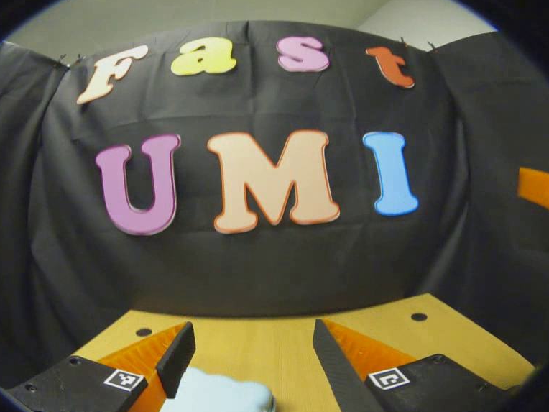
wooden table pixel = [269, 354]
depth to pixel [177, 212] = 59 cm
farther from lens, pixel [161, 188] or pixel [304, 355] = pixel [161, 188]
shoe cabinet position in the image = not in this picture
